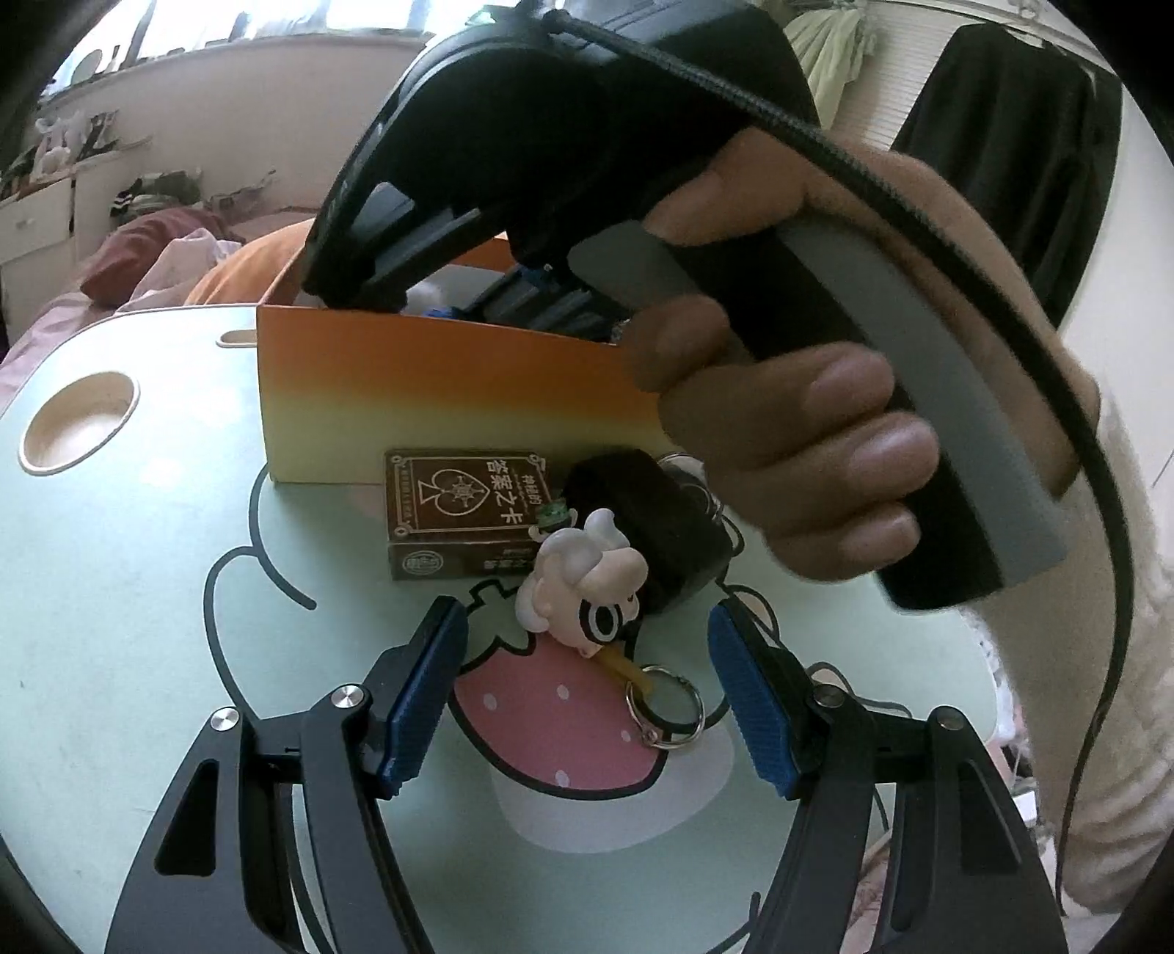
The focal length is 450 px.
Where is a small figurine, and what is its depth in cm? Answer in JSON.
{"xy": [585, 581], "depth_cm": 12.1}
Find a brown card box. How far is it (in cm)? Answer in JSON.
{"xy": [462, 511], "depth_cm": 13.5}
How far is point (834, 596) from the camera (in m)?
0.206
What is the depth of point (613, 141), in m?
0.065
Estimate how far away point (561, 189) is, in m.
0.079
